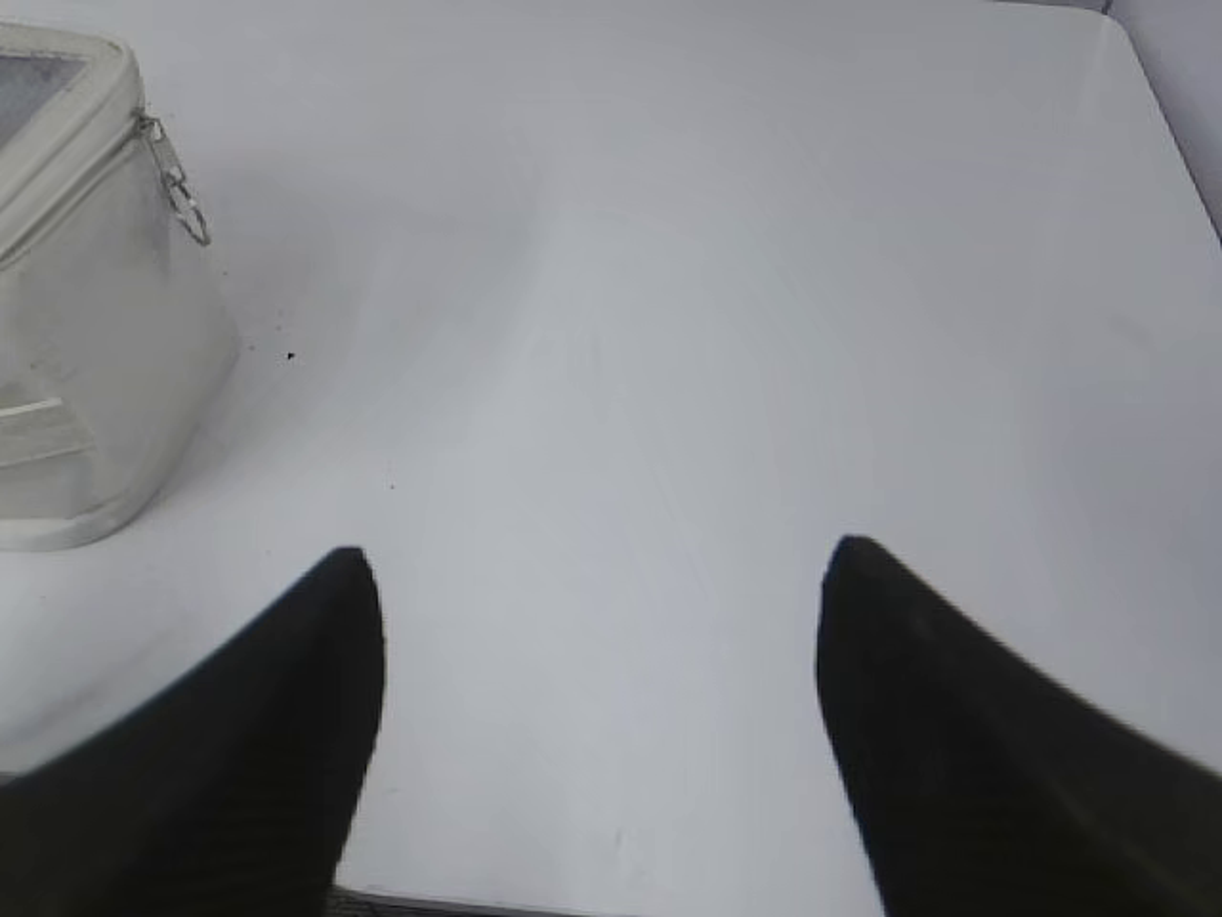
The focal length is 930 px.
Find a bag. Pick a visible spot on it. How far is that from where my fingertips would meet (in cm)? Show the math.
Where the fingertips would meet: at (606, 620), depth ≈ 12.1 cm
Bag: at (86, 325), depth ≈ 32.5 cm
Forward = object depth - fingertip depth = 32.5 - 12.1 = 20.4 cm
Right of the fingertips ≈ -18.0 cm
Down from the fingertips ≈ -5.9 cm
Distance = sqrt(forward^2 + right^2 + down^2) = sqrt(20.4^2 + (-18.0)^2 + (-5.9)^2) = 27.8 cm
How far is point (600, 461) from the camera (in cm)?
41.3
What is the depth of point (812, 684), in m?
0.36
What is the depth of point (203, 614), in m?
0.37
